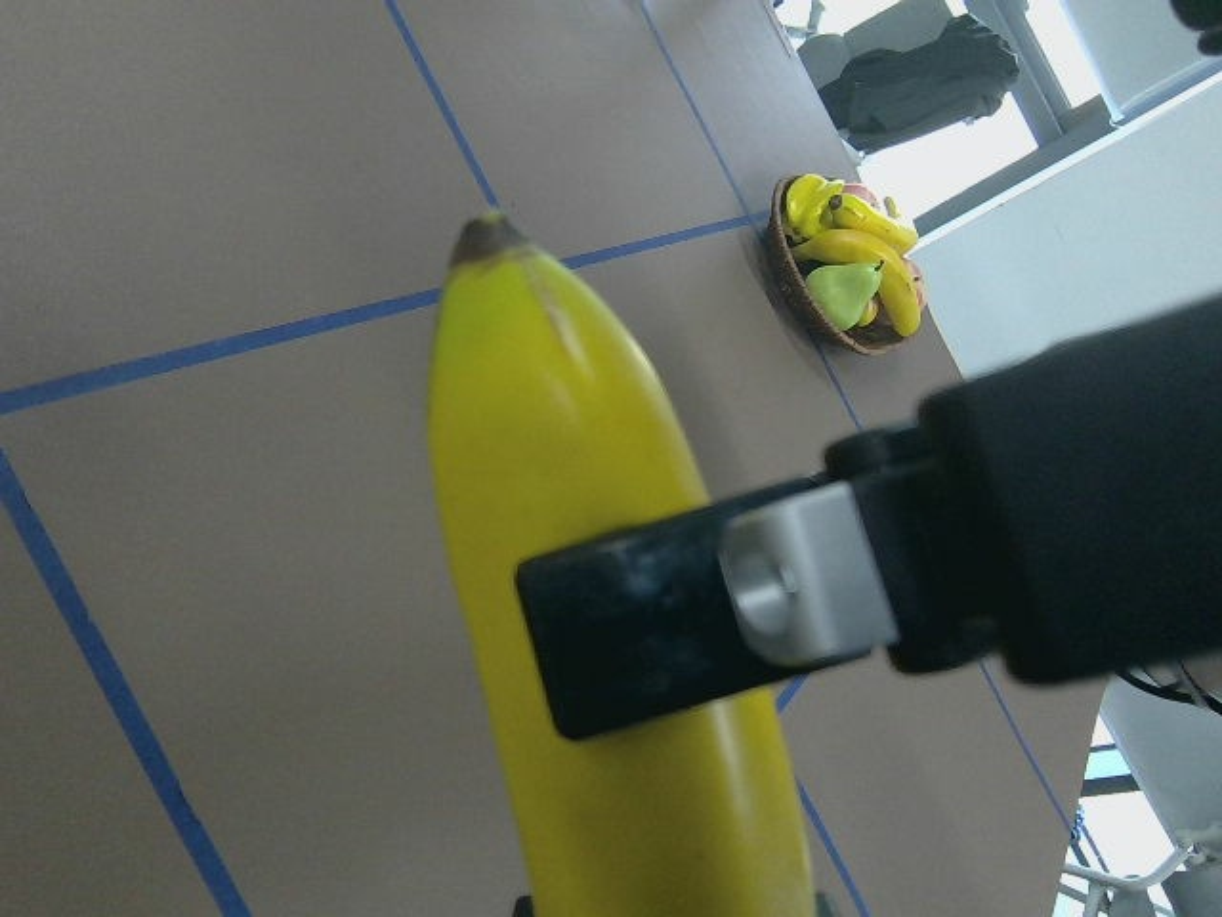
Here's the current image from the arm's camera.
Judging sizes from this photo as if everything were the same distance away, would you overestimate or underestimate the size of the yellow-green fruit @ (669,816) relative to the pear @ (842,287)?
overestimate
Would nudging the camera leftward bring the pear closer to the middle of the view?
no
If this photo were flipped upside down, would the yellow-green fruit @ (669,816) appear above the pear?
yes
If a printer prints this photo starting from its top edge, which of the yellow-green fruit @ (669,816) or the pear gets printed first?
the pear
